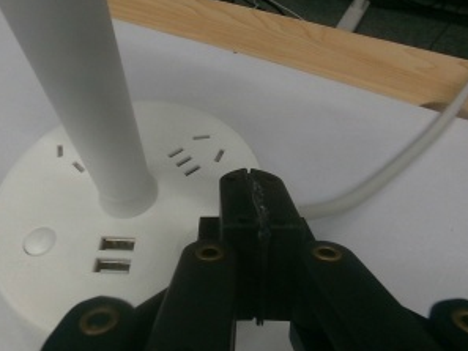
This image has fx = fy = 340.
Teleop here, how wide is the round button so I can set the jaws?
1.2 centimeters
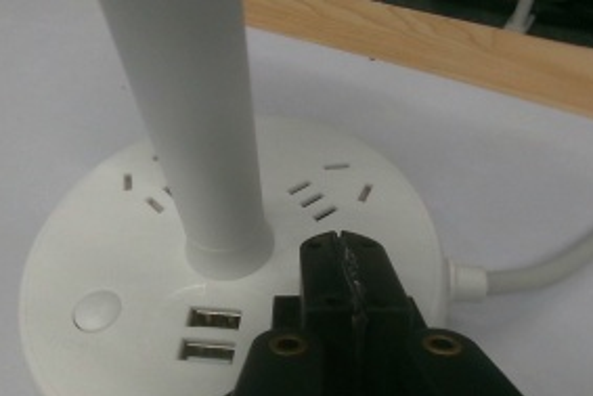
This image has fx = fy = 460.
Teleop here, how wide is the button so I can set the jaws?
1.2 centimeters
